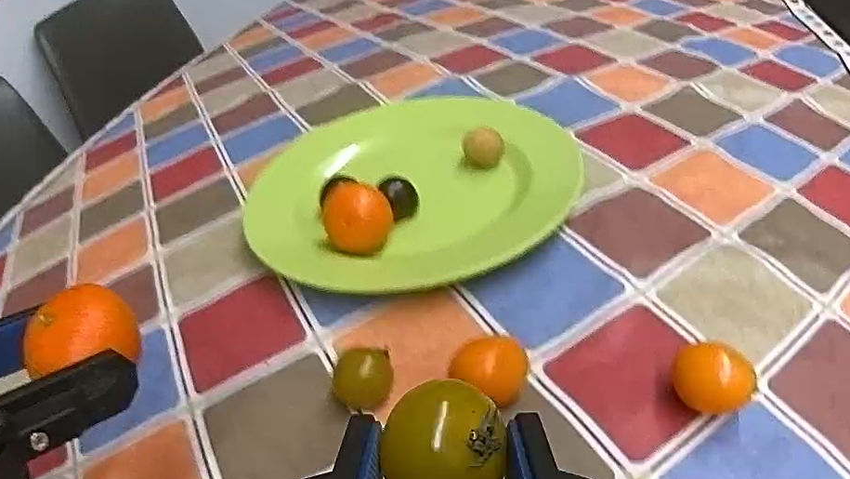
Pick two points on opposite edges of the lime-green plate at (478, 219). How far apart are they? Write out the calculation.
True span: about 21.5 cm
Opposite edges: (242, 219), (582, 171)
Span in the image = sqrt((582 - 242)^2 + (219 - 171)^2) = 343 px
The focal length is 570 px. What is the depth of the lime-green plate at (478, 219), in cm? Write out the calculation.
Depth = focal length * true span / span in the image = 570 * 21.5 / 343 = 35.7 cm
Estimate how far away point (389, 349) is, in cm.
27.8
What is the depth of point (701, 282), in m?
0.282
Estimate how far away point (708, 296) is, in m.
0.274
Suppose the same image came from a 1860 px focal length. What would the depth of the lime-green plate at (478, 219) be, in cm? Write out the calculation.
Depth = focal length * true span / span in the image = 1860 * 21.5 / 343 = 116.6 cm
